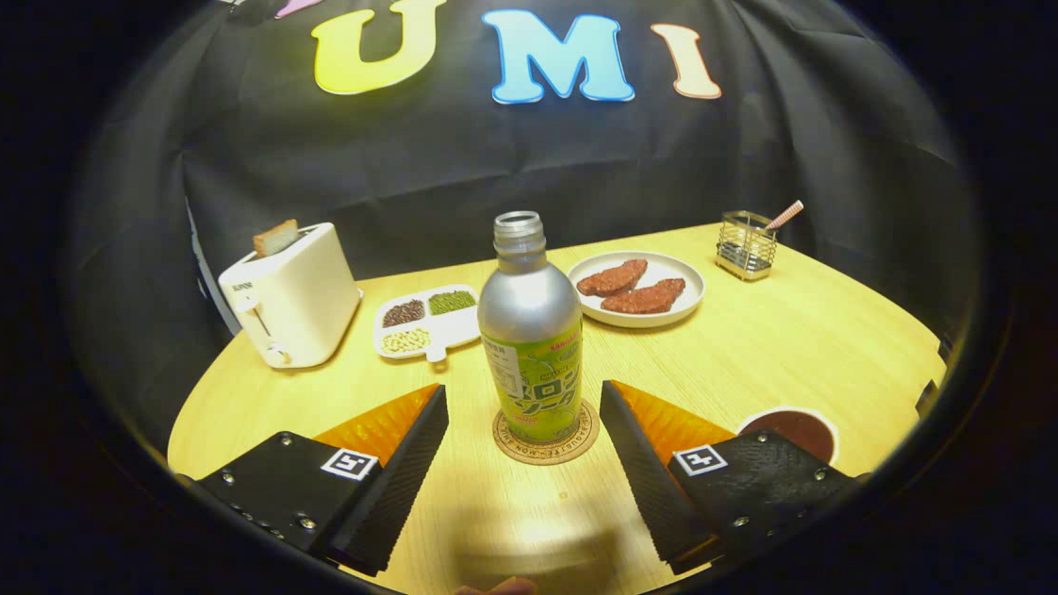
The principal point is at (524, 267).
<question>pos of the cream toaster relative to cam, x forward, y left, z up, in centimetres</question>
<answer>26.4, 25.3, -3.0</answer>
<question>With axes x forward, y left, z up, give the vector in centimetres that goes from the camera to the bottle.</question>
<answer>14.3, -0.2, -2.3</answer>
